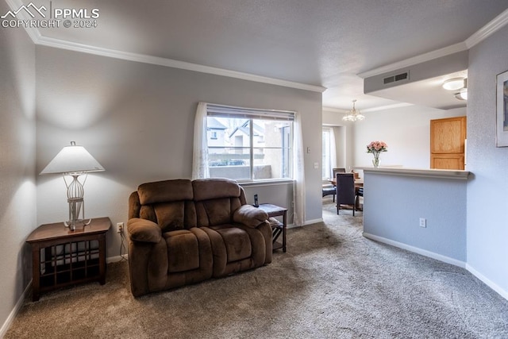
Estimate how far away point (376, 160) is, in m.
4.539
